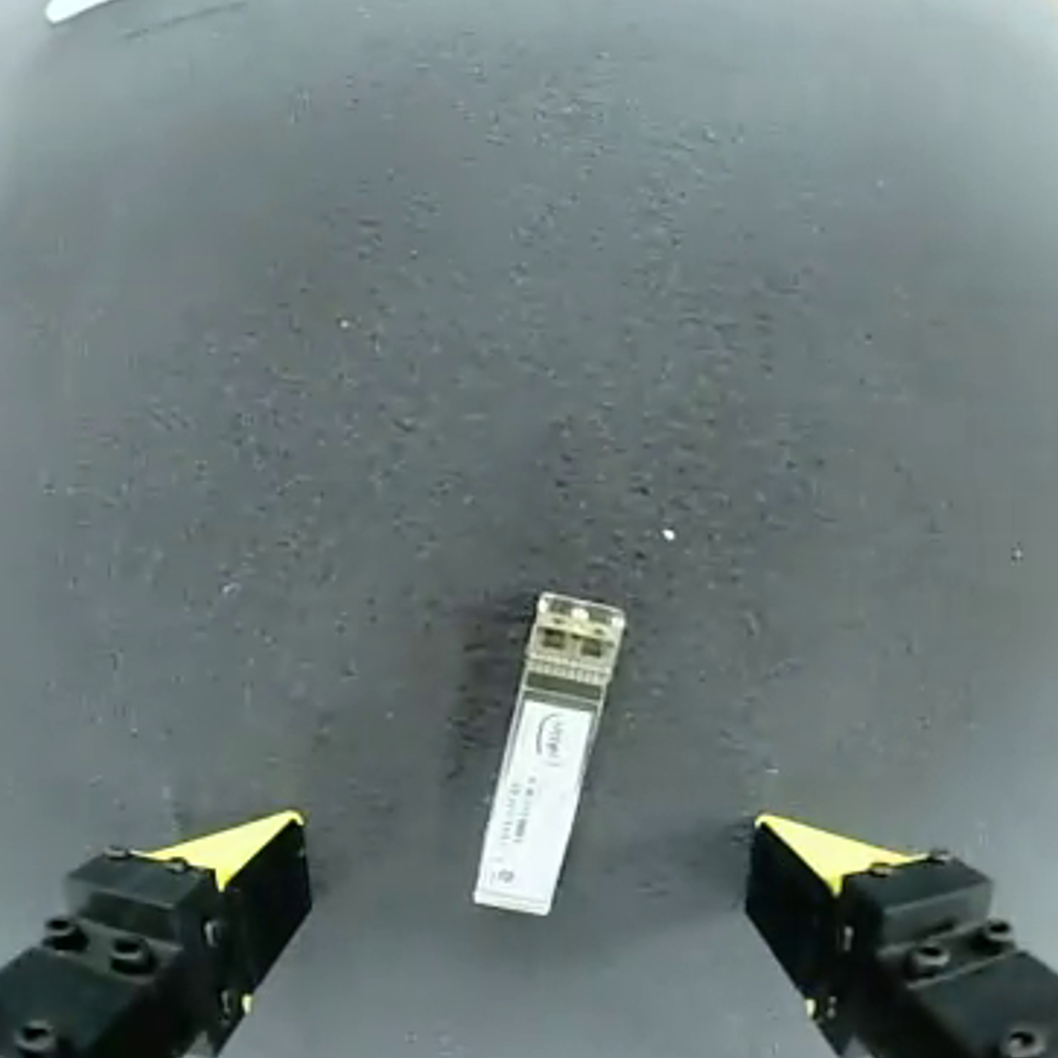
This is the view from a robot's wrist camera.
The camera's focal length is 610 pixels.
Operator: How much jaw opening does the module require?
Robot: 0.5 inches
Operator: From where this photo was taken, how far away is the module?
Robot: 3.7 inches
